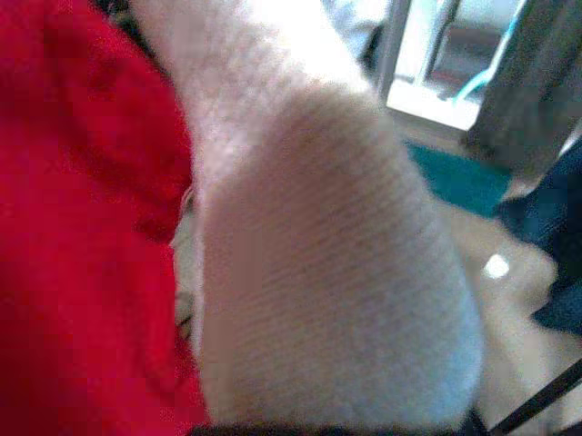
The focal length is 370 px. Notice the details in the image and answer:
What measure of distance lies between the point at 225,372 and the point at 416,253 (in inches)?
2.07

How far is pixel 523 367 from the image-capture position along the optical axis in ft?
2.811

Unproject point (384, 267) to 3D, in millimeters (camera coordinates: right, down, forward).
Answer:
(19, 10, 75)

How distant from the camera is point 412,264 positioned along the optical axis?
0.244 feet

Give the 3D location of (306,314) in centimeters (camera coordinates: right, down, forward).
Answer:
(0.3, 2.1, 7.9)

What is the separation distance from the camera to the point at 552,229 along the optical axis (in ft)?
1.788

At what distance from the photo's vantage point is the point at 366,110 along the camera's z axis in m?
0.087

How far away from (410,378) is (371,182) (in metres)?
0.039

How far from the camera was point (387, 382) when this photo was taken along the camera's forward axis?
73 mm

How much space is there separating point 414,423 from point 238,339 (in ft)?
0.134

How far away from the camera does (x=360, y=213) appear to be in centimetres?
7.8

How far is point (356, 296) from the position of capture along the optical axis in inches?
3.00

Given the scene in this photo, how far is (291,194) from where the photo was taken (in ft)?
0.295

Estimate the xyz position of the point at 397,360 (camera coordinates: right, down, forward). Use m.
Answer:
(0.020, 0.028, 0.072)

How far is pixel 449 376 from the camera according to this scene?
6.8 centimetres

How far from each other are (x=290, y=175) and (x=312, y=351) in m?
0.046
